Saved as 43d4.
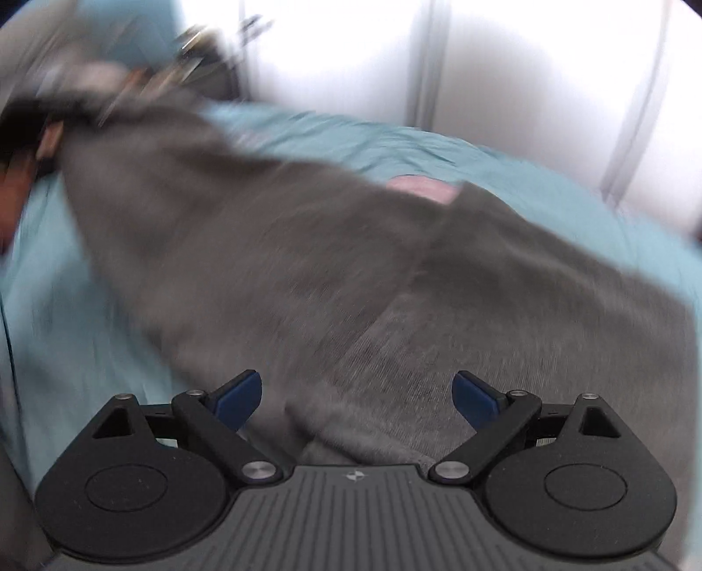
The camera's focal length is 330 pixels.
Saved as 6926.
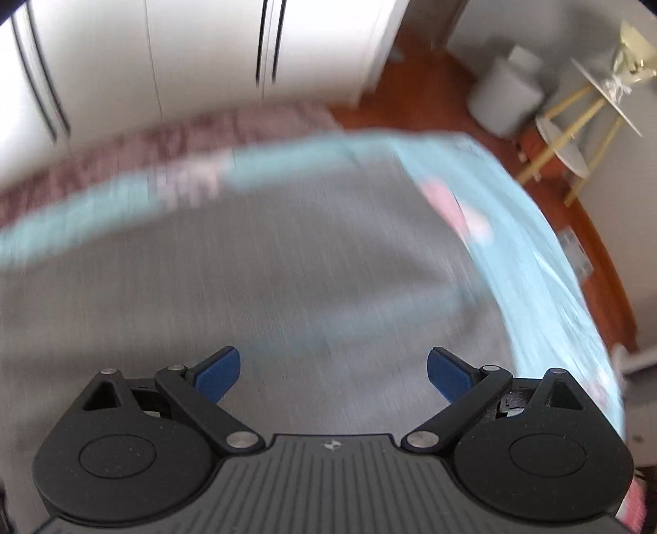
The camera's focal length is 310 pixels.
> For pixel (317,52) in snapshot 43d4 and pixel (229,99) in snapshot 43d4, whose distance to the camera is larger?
Pixel (229,99) in snapshot 43d4
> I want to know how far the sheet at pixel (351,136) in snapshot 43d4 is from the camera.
50.0 centimetres
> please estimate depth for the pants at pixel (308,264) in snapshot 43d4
28.3 centimetres
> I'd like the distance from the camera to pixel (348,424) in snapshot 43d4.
19.6 centimetres
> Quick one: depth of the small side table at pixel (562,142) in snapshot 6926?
104.0 centimetres
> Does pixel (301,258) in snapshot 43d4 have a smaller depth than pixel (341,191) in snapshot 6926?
Yes
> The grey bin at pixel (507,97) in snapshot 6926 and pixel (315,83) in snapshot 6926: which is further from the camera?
The grey bin at pixel (507,97) in snapshot 6926
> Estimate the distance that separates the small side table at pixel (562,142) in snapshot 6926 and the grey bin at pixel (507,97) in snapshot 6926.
47.4 centimetres
